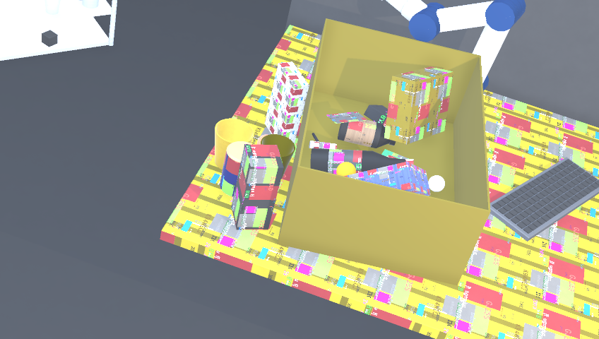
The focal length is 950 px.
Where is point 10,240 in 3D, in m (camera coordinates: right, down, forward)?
(-0.928, 0.228, 3.052)

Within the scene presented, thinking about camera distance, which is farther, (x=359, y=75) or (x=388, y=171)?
(x=359, y=75)

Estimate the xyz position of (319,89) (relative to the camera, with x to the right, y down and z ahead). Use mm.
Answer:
(53, -211, 2500)

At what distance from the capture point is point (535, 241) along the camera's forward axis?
222.4 centimetres

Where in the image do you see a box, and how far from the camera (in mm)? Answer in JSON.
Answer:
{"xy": [256, 186], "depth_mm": 1977}

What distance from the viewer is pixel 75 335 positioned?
281.9cm

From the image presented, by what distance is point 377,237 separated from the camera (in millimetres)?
1998

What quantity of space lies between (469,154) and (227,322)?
1101mm

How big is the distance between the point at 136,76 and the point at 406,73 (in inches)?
71.62

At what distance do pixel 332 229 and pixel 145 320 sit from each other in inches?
43.91

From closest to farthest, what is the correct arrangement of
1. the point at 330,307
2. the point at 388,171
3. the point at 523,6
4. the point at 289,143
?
the point at 388,171
the point at 289,143
the point at 523,6
the point at 330,307

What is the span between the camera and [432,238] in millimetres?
1981

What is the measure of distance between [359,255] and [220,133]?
437 millimetres

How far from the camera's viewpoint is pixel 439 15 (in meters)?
2.38

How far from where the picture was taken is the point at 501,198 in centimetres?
229.8

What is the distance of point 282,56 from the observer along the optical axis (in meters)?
2.60

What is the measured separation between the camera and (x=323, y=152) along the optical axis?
2.15 m

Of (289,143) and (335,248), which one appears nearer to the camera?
(335,248)
